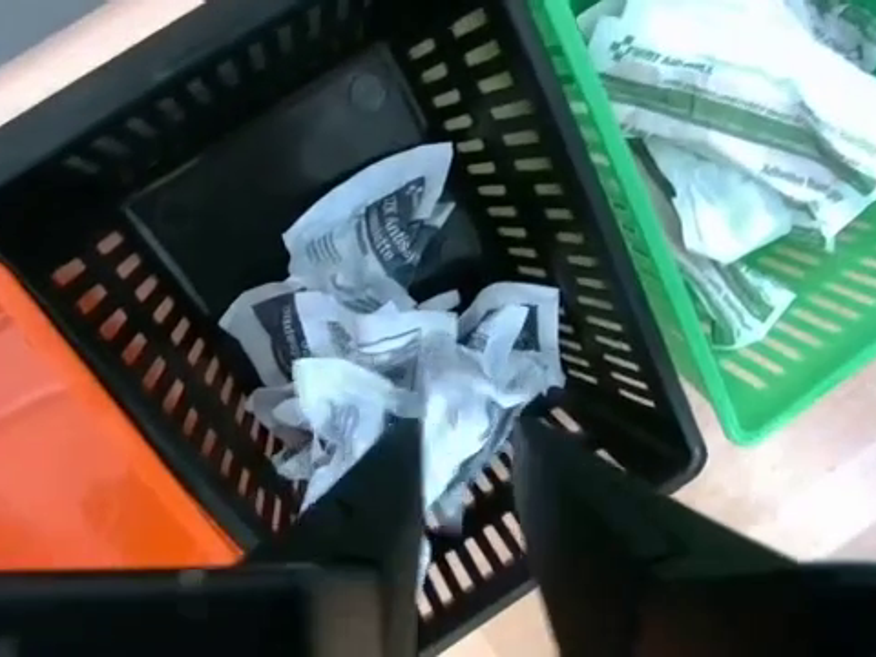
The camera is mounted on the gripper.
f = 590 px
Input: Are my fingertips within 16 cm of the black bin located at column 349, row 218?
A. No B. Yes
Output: B
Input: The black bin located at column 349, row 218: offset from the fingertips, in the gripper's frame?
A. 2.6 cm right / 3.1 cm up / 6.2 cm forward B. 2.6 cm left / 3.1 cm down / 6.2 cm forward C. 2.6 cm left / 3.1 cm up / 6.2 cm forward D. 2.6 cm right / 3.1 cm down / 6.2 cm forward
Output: C
